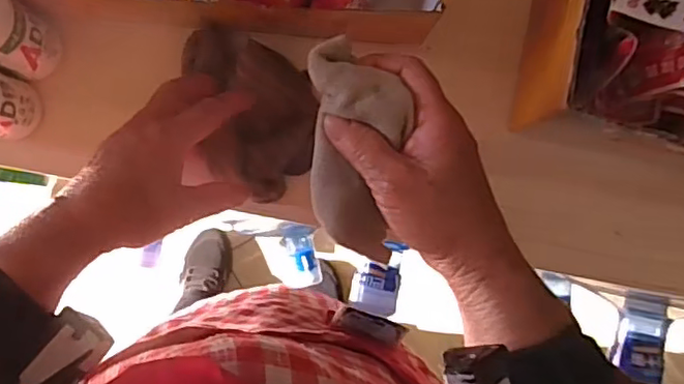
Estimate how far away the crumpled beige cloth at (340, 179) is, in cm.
38.0
